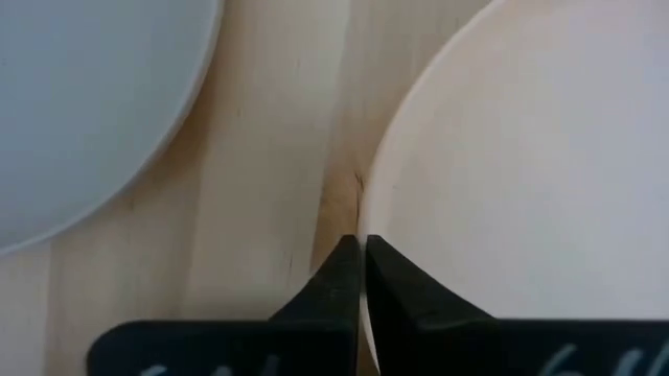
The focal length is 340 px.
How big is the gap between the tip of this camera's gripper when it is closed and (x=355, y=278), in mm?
33

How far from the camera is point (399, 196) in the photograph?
0.375 feet

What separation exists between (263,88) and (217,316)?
0.268ft

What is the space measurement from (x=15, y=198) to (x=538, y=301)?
7.31 inches

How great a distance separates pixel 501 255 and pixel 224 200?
0.099 metres

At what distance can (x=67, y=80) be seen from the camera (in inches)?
4.25

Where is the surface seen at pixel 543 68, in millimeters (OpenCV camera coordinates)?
(72, -41, 114)

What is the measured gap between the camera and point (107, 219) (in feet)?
0.381

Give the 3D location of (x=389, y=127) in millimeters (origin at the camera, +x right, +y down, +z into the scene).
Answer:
(19, -21, 112)

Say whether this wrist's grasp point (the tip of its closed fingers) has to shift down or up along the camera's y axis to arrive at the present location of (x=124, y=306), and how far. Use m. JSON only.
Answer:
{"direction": "down", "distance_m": 0.023}

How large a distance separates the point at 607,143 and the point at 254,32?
0.128 m

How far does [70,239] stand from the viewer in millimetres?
116

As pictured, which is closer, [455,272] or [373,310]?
[373,310]

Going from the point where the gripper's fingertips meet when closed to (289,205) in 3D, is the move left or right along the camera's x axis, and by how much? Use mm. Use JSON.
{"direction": "left", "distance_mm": 25}

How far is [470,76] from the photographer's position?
4.42 inches

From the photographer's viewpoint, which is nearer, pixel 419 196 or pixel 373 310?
pixel 373 310

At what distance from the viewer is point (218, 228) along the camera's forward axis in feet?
0.384

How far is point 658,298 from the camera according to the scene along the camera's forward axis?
12.5 centimetres

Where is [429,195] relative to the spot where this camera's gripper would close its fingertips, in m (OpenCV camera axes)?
(0.023, -0.017, 0.006)

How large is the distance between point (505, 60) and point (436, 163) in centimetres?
4.1

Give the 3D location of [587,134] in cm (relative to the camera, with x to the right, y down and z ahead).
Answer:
(9.1, -2.0, 11.9)

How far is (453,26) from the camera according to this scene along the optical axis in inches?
4.35

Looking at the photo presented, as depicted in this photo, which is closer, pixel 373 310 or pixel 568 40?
pixel 373 310

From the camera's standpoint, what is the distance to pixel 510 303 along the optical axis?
0.122 meters
